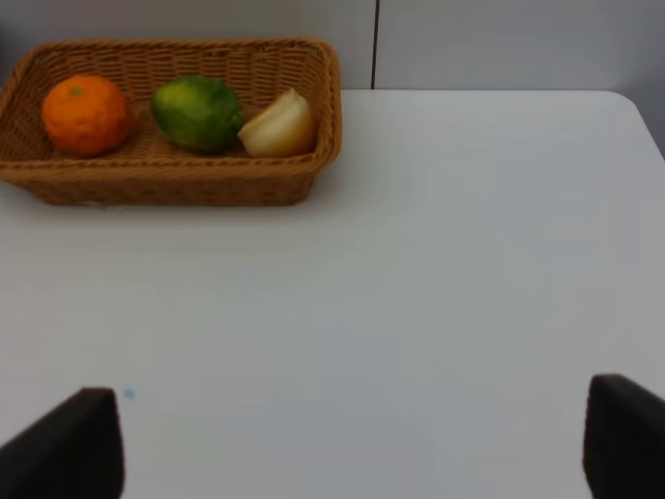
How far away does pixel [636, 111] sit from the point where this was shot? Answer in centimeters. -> 65.4
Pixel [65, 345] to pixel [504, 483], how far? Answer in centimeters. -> 30.8
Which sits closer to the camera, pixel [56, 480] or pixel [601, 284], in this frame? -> pixel [56, 480]
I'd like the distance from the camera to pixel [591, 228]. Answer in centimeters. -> 53.0
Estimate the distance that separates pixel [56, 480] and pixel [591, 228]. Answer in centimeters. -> 51.0
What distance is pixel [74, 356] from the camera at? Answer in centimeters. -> 44.1
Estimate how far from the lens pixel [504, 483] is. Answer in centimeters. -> 37.4
